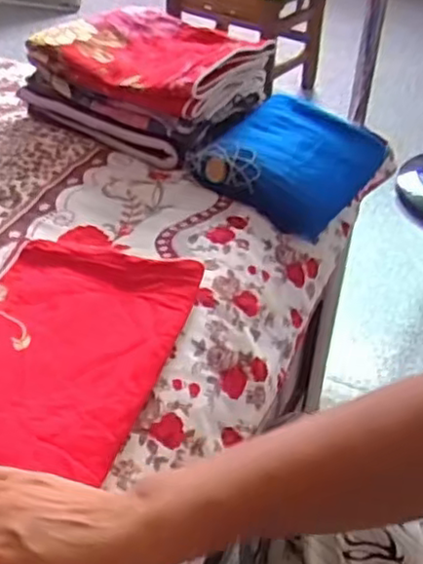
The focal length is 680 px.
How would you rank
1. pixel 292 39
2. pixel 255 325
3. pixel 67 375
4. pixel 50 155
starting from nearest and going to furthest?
pixel 67 375 → pixel 255 325 → pixel 50 155 → pixel 292 39

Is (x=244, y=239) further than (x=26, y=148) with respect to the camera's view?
No

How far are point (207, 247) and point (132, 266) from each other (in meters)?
0.077

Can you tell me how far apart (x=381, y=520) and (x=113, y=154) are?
46.9cm

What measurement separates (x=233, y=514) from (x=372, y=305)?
3.190 feet

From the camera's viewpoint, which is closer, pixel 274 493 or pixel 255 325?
pixel 274 493

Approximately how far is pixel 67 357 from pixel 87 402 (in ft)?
0.156

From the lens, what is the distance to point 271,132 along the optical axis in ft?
2.185

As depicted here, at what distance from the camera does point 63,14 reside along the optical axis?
2255mm

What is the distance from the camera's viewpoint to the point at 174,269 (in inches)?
21.00

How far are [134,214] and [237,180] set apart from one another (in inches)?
3.88

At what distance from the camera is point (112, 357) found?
0.468 metres

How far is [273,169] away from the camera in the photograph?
0.626m

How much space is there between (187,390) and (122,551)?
6.35 inches

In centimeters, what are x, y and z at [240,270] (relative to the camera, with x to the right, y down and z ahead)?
(2.4, -0.9, 57.0)

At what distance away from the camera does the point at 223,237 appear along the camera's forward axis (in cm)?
59.4

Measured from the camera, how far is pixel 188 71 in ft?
2.168

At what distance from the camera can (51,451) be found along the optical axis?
1.326 feet

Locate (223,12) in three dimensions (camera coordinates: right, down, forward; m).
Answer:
(0.028, -0.662, 1.710)

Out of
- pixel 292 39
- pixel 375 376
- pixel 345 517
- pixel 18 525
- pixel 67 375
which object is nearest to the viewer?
pixel 18 525

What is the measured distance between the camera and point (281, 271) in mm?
596

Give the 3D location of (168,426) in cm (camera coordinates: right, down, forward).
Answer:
(-2.9, 9.8, 45.6)

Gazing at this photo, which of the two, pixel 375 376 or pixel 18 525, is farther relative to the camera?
pixel 375 376
